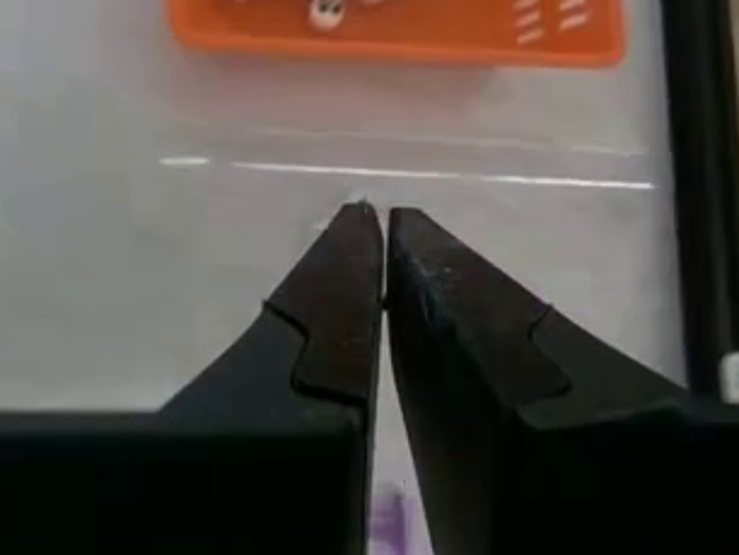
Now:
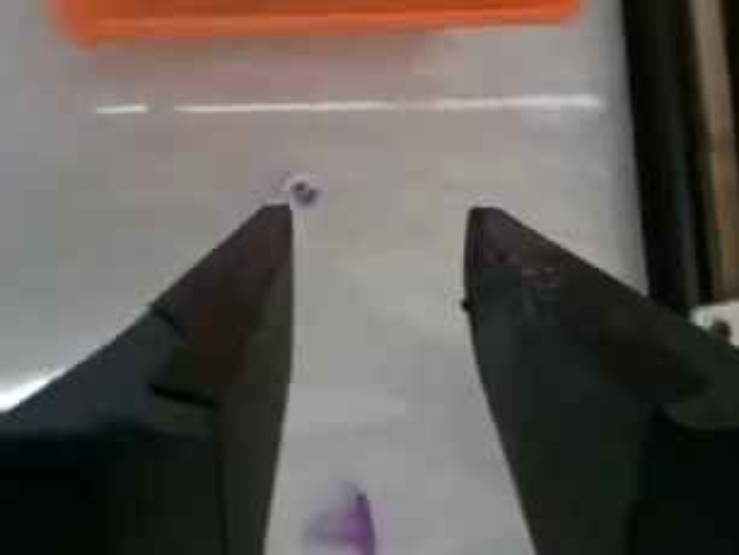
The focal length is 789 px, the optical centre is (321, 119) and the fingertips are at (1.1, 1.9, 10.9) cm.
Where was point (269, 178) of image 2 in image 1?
[333, 196]
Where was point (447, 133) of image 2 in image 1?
[499, 168]
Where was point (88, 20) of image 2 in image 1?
[193, 30]
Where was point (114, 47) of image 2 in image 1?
[211, 57]
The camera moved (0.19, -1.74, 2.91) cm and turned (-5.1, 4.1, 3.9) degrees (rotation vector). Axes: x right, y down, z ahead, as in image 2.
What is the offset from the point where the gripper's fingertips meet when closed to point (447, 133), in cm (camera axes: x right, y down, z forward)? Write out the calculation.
Match in image 1: (499, 168)
Lens distortion: small
Without the rotation = (499, 168) rotated by (5.1, -4.1, -3.9) degrees = (441, 87)
Shift in y = 87 - 133 = -46 px
Pixels from centre = 87 - 119 = -32 px
Depth = (focal length * move down - pixels from centre * move ahead) / shift = (789 * (-1.74) - (-32) * 2.91) / (-46) = (-1372.86 - (-93.12)) / (-46) = -1279.74 / (-46) = 27.8 cm
Right of the camera = (x - centre x) * depth / focal length = (447 - 321) * 27.8 / 789 = 4.4 cm
Down from the camera = (y - centre y) * depth / focal length = (133 - 119) * 27.8 / 789 = 0.5 cm
Offset = (right, down, depth) - fingertips = (4.4, 0.5, 27.8) - (1.1, 1.9, 10.9) = (3.3, -1.4, 16.9) cm
Between the fingers? no
